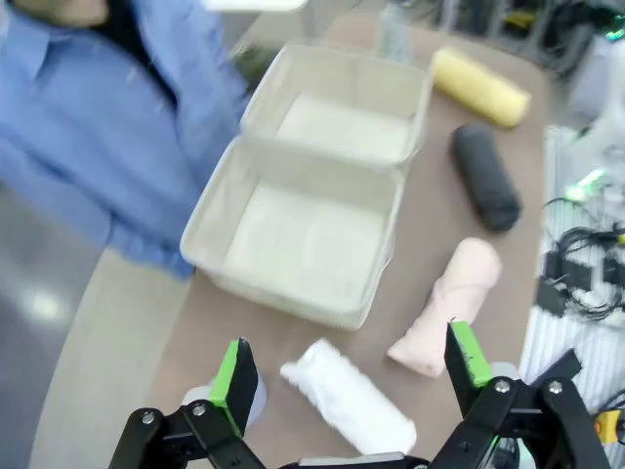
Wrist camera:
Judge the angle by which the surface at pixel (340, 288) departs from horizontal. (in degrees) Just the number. 1
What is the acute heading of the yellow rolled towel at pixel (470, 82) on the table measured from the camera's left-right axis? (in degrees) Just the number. 41
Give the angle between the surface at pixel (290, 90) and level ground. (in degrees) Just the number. 90
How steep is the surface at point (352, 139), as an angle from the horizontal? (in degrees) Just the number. 1
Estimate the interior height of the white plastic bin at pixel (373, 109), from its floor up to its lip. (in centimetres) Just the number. 14.0
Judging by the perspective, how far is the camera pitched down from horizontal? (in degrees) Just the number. 68
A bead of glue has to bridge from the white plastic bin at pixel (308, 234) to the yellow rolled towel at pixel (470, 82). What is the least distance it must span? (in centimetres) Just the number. 29.9
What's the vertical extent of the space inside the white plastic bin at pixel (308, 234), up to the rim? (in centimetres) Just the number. 13.3
